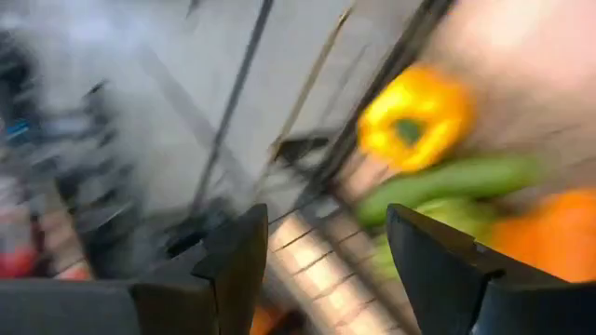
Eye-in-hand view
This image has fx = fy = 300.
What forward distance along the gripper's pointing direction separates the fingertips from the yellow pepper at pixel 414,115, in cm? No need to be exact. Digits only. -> 13
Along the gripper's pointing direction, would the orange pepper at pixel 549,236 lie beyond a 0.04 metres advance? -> yes
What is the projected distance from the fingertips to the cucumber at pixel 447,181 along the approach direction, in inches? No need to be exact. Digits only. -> 5
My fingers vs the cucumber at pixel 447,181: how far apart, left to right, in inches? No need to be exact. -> right by 4
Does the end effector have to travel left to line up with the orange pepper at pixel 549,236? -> no
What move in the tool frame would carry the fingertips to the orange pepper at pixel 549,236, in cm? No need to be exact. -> right by 16, down by 5, forward by 8
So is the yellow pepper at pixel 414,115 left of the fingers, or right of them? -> right
